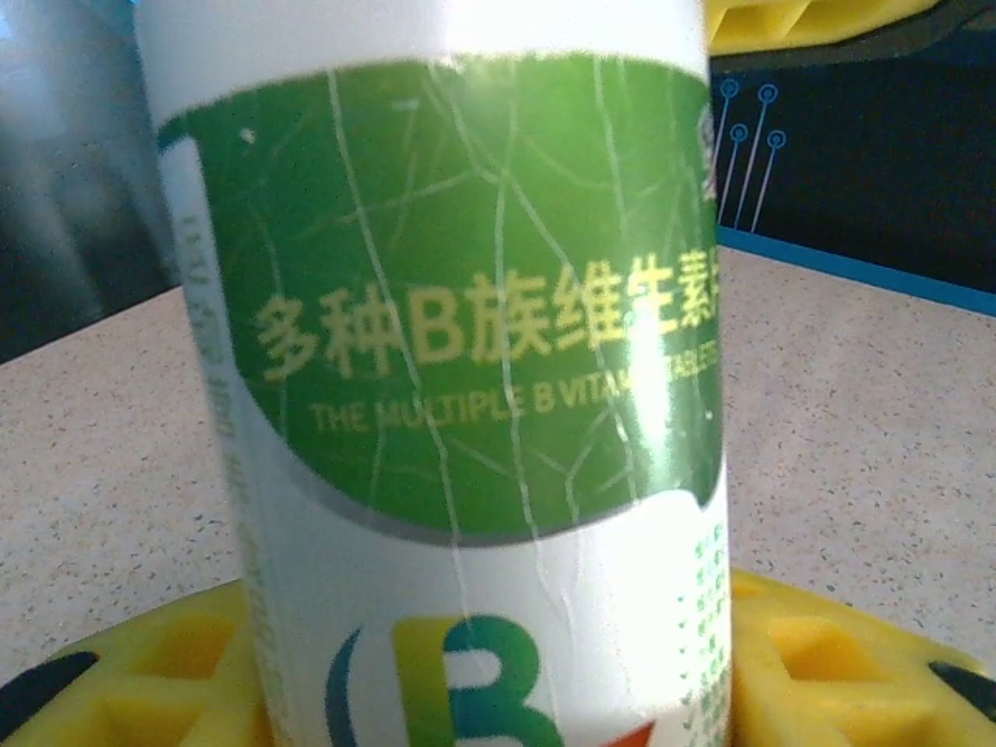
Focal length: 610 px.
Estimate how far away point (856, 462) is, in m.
0.36
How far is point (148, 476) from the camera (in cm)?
36.0
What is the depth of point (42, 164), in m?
0.43
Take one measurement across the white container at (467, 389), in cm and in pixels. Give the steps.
Actual size ≈ 4.5 cm
Opposite edges: (208, 381), (719, 362)
Apparent size = √((719 - 208)² + (381 - 362)²) = 511 px
